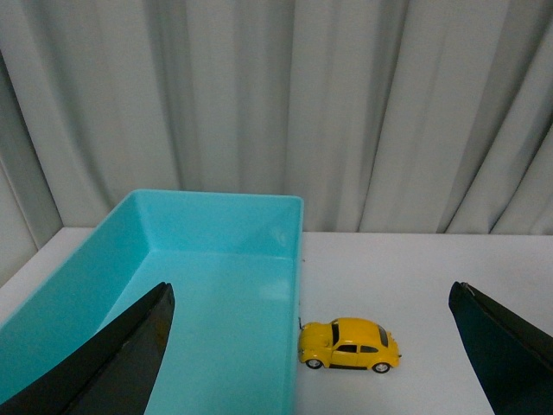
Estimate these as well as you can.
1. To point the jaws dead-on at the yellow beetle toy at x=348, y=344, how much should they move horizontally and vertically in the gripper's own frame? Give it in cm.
Shift it 6.4 cm right and 21.8 cm down.
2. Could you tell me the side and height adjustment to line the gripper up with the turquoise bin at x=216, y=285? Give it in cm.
Approximately 8.9 cm left and 24.7 cm down.
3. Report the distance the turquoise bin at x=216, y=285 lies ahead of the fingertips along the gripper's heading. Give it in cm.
Around 27.5 cm to go.
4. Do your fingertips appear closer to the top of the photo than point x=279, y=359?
Yes.
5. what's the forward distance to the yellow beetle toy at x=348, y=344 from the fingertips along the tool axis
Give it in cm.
Still 15.5 cm.
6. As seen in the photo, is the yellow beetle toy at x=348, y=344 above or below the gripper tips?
The yellow beetle toy at x=348, y=344 appears below the gripper tips in the photo.
